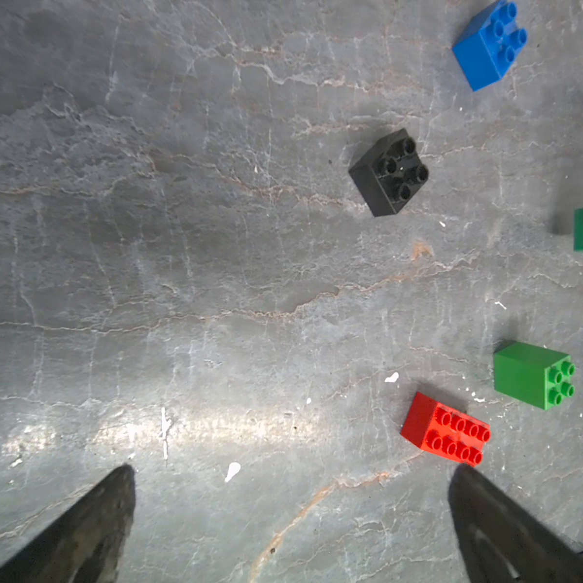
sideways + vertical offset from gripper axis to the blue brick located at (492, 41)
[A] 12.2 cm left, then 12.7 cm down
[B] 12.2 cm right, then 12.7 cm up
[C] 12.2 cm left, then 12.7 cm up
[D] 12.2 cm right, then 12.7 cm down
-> B
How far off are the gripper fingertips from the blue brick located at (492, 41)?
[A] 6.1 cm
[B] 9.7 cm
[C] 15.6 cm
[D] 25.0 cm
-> D
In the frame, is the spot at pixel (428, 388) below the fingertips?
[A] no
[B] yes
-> A
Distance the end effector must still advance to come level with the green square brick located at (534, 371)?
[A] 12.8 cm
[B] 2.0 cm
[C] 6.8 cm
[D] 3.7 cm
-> A
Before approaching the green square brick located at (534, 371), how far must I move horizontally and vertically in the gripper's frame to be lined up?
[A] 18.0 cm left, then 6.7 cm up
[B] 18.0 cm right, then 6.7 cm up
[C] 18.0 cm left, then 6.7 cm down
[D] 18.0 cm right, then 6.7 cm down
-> D
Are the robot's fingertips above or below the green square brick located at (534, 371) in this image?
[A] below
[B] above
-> A
